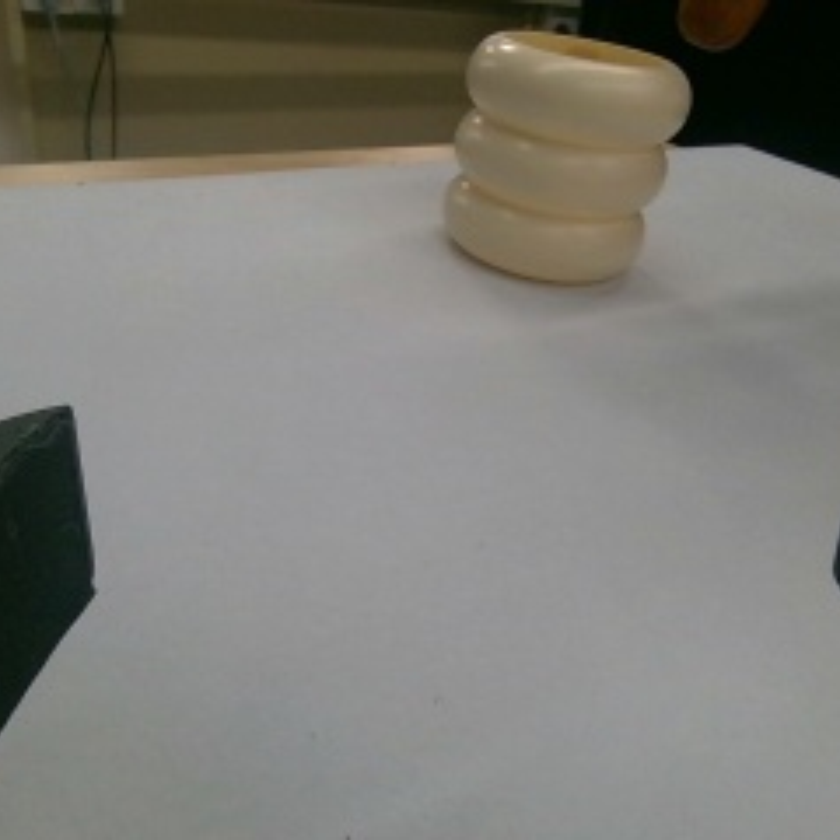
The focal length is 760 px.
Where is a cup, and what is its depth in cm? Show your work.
Location: (568, 159)
Endpoints: (455, 141), (662, 175)
Size in pixels = √((662 − 455)² + (175 − 141)²) = 210 px
True size ≈ 9.7 cm
Depth = focal length × true size / size in pixels = 760 × 9.7 / 210 = 35.1 cm
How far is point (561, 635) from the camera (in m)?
0.19
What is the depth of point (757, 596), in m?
0.21
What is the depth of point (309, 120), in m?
1.65
